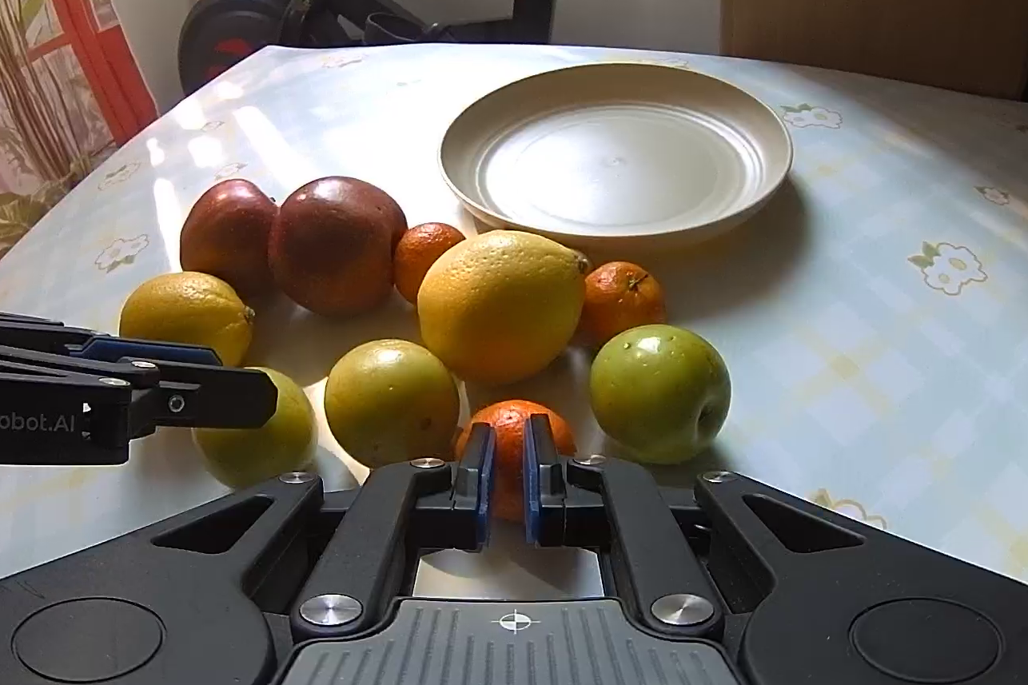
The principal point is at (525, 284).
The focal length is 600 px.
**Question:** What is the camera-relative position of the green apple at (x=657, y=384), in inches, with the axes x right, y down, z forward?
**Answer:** (1.7, 1.0, 6.9)

